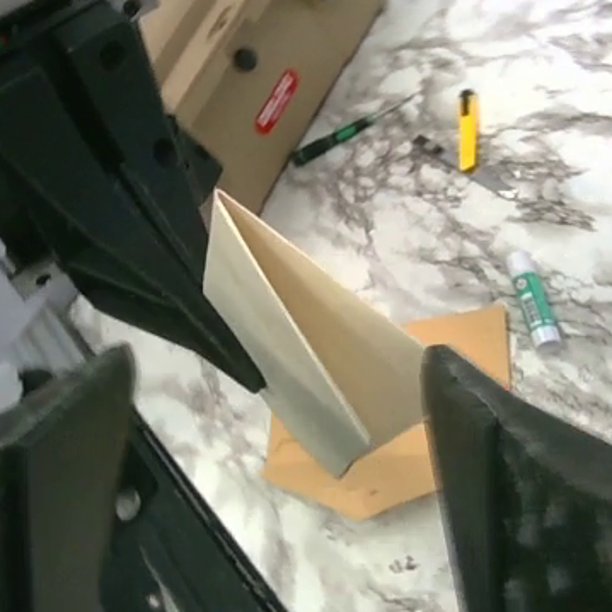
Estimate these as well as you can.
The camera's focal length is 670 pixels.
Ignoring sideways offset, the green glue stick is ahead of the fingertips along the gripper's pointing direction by 9.0 in.
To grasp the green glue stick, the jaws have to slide right.
